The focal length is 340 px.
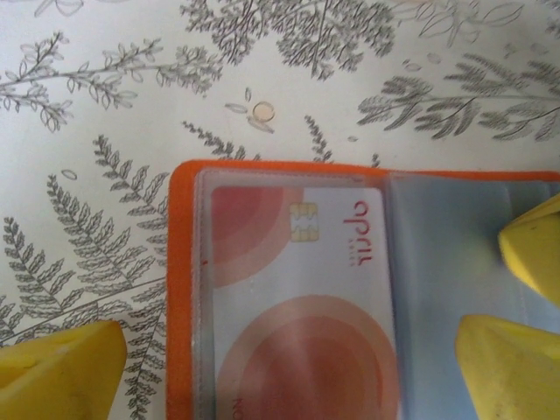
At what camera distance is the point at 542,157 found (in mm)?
133

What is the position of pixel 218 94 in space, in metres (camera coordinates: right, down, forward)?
(-0.023, -0.041, 0.121)

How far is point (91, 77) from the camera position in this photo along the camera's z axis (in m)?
0.12

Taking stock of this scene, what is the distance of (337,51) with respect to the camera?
0.424 feet

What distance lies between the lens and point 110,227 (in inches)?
4.33

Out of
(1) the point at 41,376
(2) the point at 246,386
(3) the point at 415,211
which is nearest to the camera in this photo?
(1) the point at 41,376

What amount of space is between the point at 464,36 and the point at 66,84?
15.2cm

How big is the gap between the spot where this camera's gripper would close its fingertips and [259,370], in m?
0.01

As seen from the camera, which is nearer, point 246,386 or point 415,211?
point 246,386

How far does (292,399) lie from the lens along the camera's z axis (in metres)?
0.10

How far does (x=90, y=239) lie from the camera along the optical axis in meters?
0.11

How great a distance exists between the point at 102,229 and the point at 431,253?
4.24 inches

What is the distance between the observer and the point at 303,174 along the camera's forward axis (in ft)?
0.38

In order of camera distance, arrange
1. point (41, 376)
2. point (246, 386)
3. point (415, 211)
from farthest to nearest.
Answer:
point (415, 211)
point (246, 386)
point (41, 376)

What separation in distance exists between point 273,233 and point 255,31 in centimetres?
7.7

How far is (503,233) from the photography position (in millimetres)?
111

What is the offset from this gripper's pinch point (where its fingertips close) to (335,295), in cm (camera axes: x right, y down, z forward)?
(1.4, -0.9, 0.9)

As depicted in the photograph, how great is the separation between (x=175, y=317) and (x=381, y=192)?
0.08 metres

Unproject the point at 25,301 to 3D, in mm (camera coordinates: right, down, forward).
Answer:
(-79, 28, 104)

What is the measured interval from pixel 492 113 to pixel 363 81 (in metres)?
0.05

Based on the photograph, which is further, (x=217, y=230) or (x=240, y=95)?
(x=240, y=95)

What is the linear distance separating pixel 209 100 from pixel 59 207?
0.06m

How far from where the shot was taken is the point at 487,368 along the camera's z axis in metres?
0.08

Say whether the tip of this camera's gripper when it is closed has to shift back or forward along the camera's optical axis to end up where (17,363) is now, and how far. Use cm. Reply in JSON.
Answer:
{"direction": "back", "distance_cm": 2.2}

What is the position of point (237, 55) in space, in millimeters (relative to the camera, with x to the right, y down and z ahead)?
(-17, -57, 124)

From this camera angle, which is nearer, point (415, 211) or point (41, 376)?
point (41, 376)

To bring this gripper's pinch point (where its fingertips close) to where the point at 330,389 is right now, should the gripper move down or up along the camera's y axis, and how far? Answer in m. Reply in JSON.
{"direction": "down", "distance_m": 0.018}
